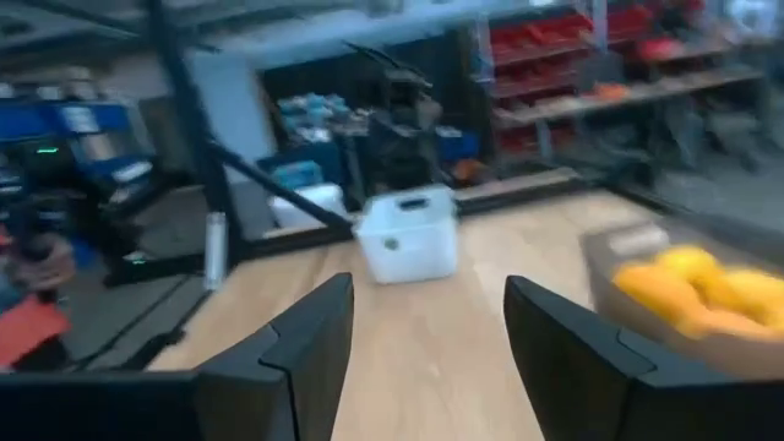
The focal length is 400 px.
**Question:** How far is the yellow fruit at (x=649, y=283) from the end effector fingertips?
(A) 31.1 centimeters (B) 55.7 centimeters (C) 17.3 centimeters
**Answer:** (A)

